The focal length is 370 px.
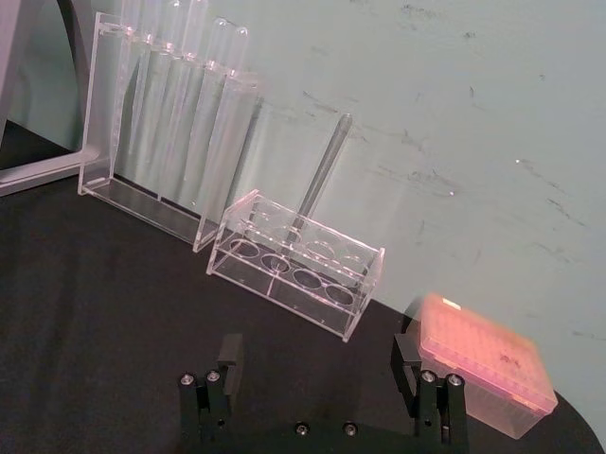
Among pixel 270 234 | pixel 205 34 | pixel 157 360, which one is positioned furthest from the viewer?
pixel 270 234

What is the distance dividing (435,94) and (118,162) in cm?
36.6

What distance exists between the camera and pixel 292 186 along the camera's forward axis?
41.8 centimetres

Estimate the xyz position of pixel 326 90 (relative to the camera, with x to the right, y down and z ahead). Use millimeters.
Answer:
(25, -137, 371)

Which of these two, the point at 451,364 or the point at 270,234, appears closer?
the point at 451,364

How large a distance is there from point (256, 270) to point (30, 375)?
21.0 cm

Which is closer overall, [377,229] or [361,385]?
[361,385]

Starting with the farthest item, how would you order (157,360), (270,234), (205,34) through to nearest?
(270,234) → (205,34) → (157,360)

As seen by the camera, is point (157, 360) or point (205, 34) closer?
point (157, 360)

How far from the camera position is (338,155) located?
1.281 ft

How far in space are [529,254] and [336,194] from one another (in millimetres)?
203

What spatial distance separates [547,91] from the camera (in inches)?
12.50

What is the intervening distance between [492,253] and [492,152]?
0.342 ft

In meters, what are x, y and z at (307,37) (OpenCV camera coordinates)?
(0.006, -0.184, 0.358)

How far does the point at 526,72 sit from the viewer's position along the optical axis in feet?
1.04

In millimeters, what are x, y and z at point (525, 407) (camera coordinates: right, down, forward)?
(185, 148, 304)

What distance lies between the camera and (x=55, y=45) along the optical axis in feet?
1.46

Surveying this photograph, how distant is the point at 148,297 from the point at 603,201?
41.3 centimetres

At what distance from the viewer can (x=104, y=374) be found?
9.70 inches

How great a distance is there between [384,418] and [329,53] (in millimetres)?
330

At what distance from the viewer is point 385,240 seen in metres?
0.41

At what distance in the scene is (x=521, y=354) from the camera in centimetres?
34.5

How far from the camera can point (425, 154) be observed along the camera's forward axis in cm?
36.5
